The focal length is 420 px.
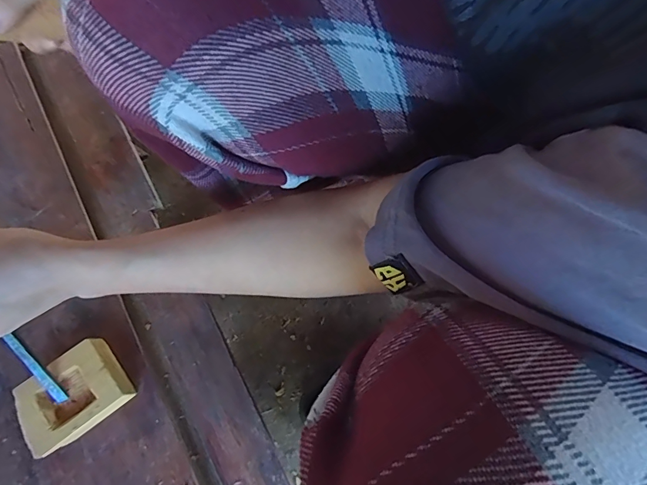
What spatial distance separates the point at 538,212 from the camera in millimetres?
158

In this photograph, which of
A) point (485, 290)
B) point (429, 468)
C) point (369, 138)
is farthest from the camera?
point (369, 138)

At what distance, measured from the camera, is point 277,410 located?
1.831 feet

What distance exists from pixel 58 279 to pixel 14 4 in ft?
0.595

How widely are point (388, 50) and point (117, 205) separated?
34.0cm

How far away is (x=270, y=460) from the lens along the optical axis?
37.5 centimetres

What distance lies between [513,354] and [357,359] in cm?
7.4

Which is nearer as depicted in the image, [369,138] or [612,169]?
[612,169]

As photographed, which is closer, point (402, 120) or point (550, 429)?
point (550, 429)

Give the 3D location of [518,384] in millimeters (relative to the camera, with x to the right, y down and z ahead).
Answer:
(64, 47, 138)

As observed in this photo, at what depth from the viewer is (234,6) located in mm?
180

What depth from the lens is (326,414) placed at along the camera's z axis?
0.168m

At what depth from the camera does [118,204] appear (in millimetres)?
445

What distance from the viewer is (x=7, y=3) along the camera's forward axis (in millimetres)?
251

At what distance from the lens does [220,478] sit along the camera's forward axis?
37.5 centimetres

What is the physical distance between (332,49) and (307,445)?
0.184 metres

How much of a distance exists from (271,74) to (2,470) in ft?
1.391

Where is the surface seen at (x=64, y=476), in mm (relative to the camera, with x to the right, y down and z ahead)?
(-231, 209, 368)

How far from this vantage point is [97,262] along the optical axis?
292 mm

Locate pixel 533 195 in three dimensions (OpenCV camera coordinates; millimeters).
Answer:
(81, -18, 162)

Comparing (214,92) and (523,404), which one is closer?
(523,404)

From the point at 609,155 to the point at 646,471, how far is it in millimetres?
102

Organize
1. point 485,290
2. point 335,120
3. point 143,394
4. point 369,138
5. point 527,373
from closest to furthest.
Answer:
1. point 527,373
2. point 485,290
3. point 335,120
4. point 369,138
5. point 143,394
